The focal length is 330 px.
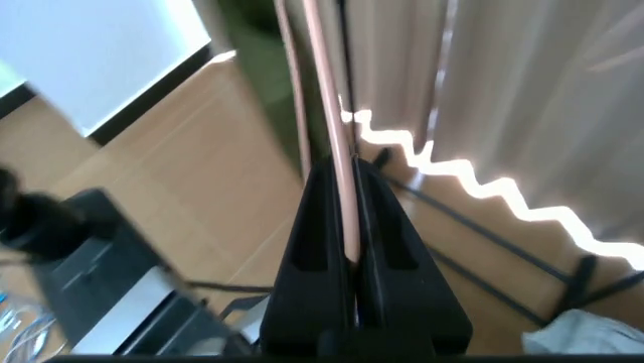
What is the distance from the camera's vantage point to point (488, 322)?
1003mm

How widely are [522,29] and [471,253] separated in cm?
69.4

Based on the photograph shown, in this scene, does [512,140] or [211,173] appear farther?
[211,173]

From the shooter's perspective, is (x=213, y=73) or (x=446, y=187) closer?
(x=446, y=187)

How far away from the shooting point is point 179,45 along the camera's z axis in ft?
6.174

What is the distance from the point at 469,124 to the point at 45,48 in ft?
5.770

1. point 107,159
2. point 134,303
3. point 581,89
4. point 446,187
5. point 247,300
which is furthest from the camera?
point 107,159

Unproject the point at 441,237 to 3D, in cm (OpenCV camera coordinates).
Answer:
(42.6, 19.7, 115.4)

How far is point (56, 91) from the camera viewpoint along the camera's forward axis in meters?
1.525

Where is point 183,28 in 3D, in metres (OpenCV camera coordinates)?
(-0.767, -0.858, 1.844)

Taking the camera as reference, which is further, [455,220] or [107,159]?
[107,159]

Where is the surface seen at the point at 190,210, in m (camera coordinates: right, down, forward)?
(-0.567, 0.127, 1.444)

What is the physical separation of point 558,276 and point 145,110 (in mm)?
2051

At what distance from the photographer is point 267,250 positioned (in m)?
1.273

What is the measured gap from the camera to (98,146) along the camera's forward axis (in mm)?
1774

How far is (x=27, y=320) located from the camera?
52.45 inches

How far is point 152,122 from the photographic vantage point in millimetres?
1763

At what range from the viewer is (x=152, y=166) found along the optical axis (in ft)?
5.304

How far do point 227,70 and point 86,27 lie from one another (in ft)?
2.160

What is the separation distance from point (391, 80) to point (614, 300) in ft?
3.090

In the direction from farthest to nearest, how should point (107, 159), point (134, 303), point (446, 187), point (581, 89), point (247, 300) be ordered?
point (107, 159) → point (446, 187) → point (247, 300) → point (581, 89) → point (134, 303)

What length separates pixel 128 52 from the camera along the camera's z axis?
1.699 meters

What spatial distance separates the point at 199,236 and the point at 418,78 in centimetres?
103.7
